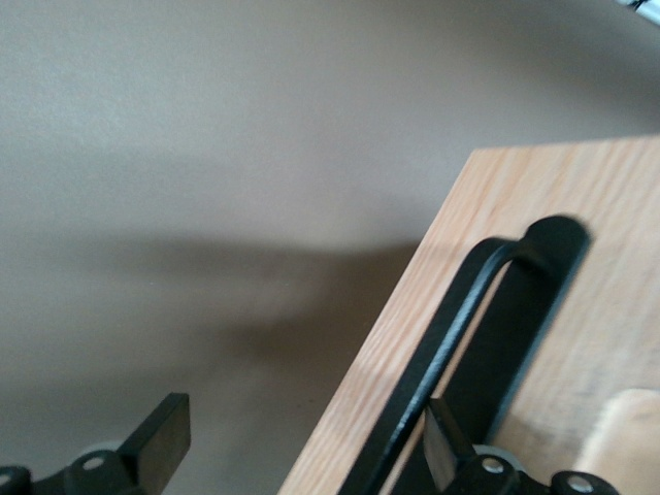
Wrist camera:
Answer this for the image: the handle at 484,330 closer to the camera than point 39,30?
yes
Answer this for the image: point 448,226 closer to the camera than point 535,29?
yes
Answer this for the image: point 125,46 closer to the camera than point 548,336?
no
